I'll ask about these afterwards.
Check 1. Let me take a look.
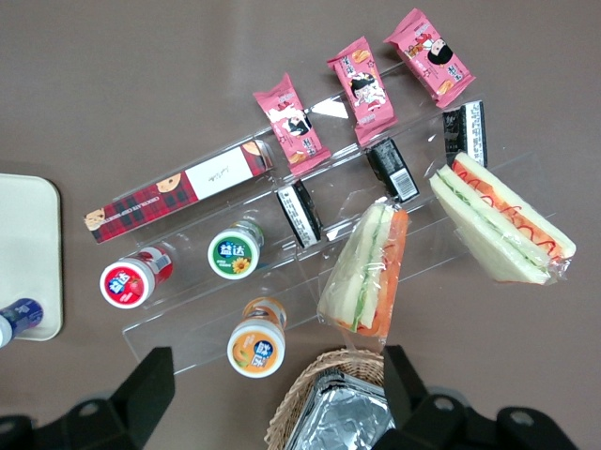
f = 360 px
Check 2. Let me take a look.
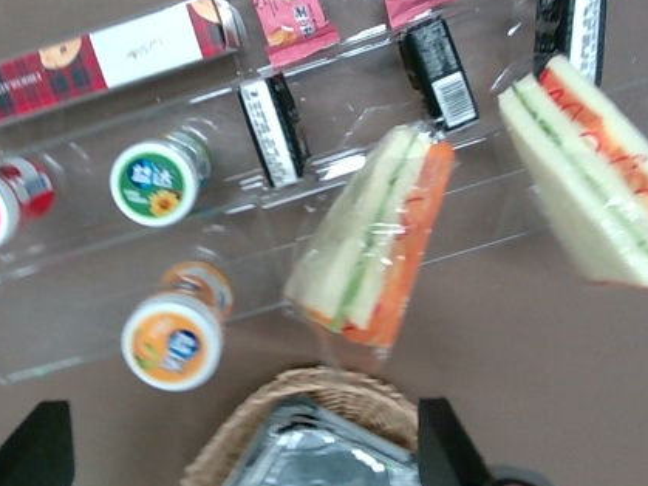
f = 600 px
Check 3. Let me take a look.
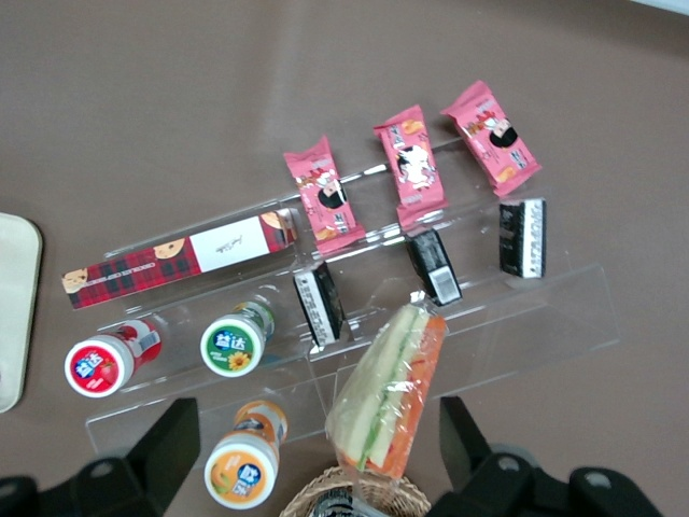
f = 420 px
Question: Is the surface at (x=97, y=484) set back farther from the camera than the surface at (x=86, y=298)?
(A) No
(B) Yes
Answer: (A)

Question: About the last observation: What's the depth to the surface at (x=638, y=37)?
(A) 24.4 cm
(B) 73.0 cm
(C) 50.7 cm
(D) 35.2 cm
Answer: (C)

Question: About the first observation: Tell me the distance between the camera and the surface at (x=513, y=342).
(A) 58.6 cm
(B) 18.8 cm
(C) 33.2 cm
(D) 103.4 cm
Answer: (A)

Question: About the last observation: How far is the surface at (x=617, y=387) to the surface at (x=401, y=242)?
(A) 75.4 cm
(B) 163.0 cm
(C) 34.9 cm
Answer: (C)

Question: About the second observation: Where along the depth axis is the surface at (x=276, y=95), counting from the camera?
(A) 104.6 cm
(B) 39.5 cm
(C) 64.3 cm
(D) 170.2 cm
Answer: (B)

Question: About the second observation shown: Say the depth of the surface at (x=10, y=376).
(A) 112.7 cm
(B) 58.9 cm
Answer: (B)

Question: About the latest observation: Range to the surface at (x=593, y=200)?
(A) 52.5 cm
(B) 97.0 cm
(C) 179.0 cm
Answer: (A)

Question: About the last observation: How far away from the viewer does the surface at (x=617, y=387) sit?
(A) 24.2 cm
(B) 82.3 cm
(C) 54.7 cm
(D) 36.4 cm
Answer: (C)

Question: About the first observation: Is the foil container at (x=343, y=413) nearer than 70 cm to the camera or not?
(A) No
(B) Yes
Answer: (B)

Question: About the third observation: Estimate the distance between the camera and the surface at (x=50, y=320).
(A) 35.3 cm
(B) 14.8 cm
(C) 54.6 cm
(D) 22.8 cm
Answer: (C)

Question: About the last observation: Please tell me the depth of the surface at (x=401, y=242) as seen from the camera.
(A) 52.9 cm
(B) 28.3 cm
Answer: (A)

